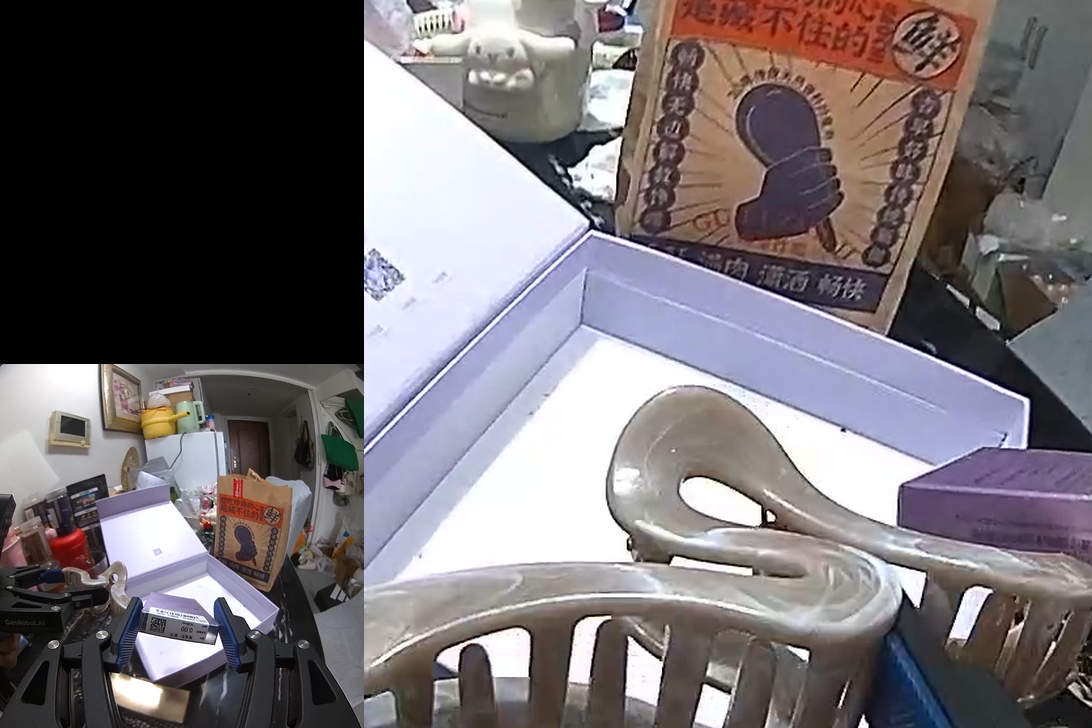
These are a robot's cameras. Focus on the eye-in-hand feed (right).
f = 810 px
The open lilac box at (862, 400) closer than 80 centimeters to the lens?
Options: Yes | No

Yes

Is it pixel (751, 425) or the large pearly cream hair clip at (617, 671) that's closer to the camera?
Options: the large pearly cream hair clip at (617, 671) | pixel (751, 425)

the large pearly cream hair clip at (617, 671)

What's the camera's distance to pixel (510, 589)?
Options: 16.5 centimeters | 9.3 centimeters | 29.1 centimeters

9.3 centimeters

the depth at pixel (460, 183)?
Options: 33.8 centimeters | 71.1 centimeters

33.8 centimeters

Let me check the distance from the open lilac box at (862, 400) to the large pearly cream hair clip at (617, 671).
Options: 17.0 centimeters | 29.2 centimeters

29.2 centimeters

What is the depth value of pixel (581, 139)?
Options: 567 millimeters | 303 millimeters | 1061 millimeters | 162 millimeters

567 millimeters

